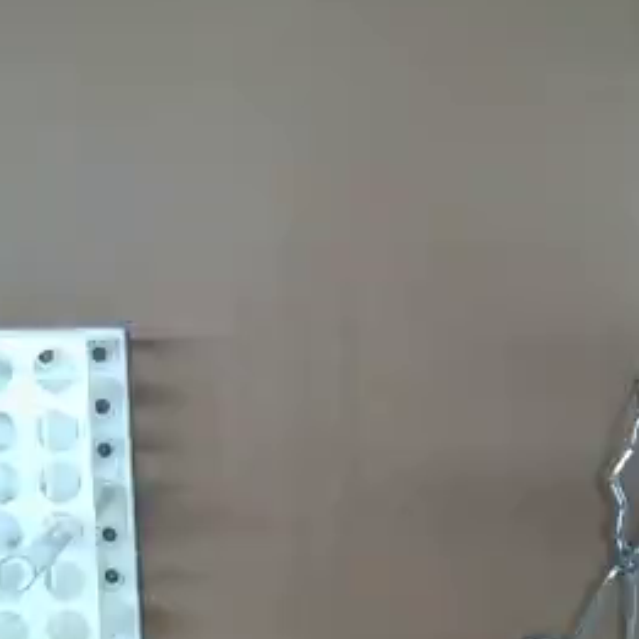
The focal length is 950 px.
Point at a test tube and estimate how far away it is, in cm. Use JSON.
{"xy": [20, 569], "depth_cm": 51.8}
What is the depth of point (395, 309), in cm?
59.7
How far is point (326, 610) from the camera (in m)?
0.624
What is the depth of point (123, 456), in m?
0.600
